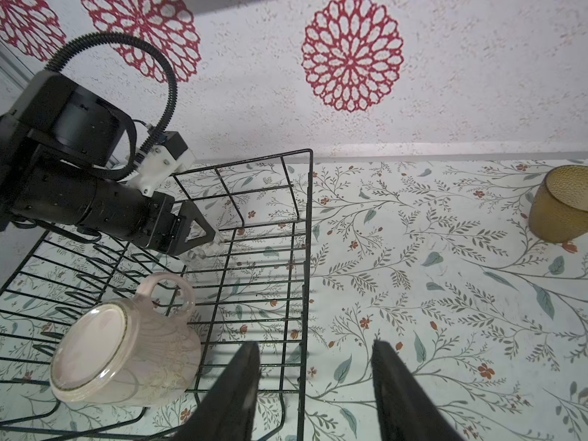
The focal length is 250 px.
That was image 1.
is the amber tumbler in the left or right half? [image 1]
right
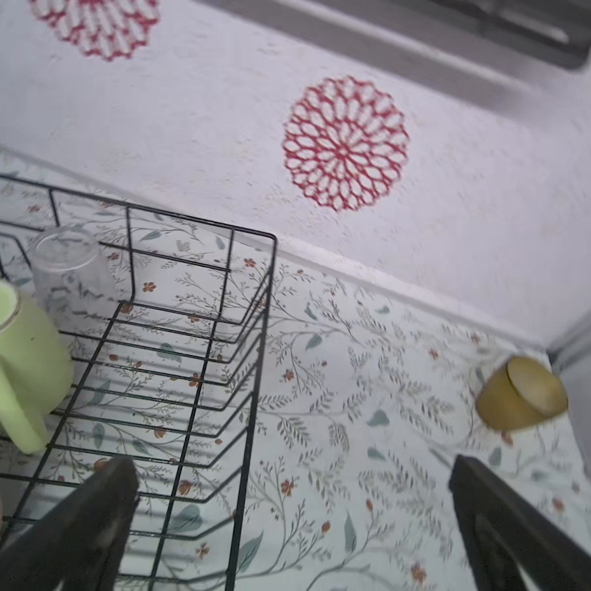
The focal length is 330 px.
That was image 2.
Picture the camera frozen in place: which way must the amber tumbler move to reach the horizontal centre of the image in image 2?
left
